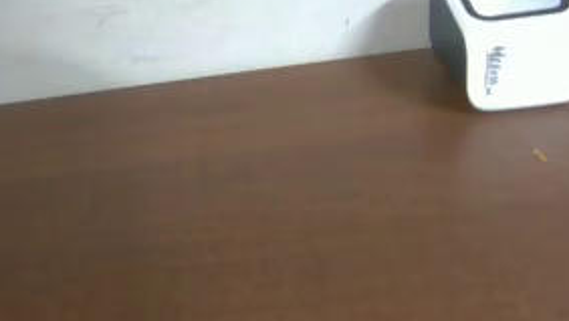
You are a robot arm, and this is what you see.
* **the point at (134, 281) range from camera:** 375 millimetres
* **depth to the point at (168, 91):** 608 millimetres
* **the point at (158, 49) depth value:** 616 millimetres
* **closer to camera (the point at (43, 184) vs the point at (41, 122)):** the point at (43, 184)
